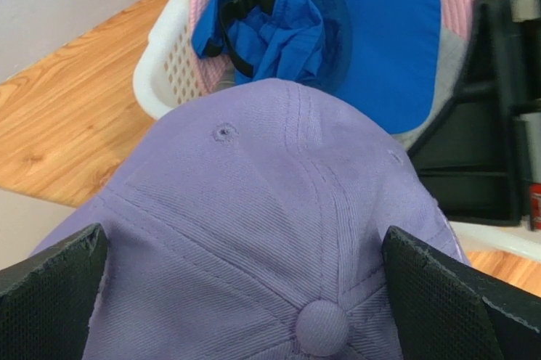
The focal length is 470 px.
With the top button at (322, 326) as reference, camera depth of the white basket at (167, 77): farther.
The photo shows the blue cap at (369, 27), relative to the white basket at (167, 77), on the right.
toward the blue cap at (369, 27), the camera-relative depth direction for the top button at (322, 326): farther
